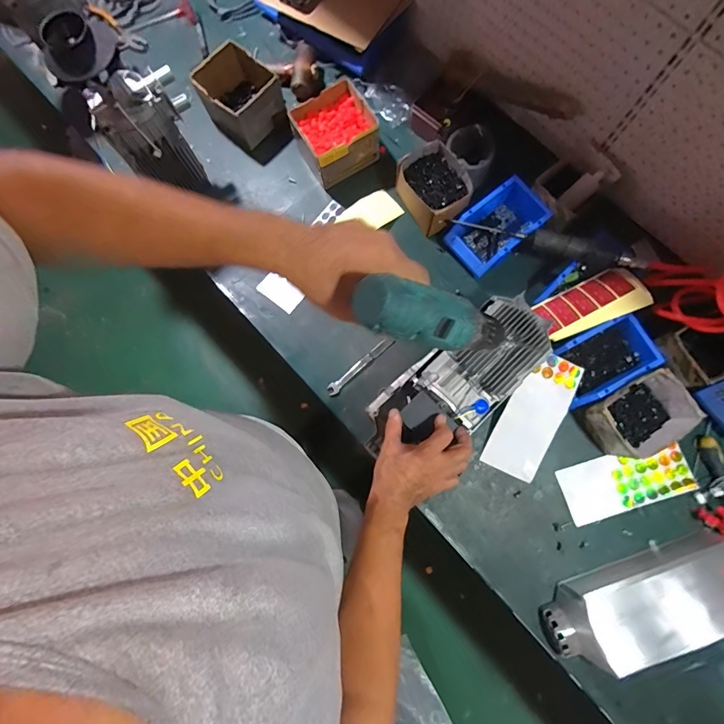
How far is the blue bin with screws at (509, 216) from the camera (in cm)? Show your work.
Edge pixels: (457, 259), (535, 194)
Physical size: about 21.1 cm
Apparent size = sqrt((535 - 457)^2 + (259 - 194)^2) = 102 px
Focal length: about 380 px
Depth = focal length * physical size / apparent size = 380 * 21.1 / 102 = 78.6 cm
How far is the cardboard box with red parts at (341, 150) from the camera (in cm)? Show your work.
Edge pixels: (315, 96), (361, 171)
Physical size: about 18.8 cm
Apparent size = sqrt((361 - 315)^2 + (171 - 96)^2) = 88 px
Depth = focal length * physical size / apparent size = 380 * 18.8 / 88 = 81.2 cm
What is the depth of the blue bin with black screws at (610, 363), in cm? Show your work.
Edge pixels: (569, 409), (664, 357)
Physical size: about 20.7 cm
Apparent size = sqrt((664 - 569)^2 + (409 - 357)^2) = 108 px
Depth = focal length * physical size / apparent size = 380 * 20.7 / 108 = 72.8 cm
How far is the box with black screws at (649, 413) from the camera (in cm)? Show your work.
Edge pixels: (596, 445), (689, 392)
Physical size: about 19.8 cm
Apparent size = sqrt((689 - 596)^2 + (445 - 392)^2) = 107 px
Depth = focal length * physical size / apparent size = 380 * 19.8 / 107 = 70.3 cm
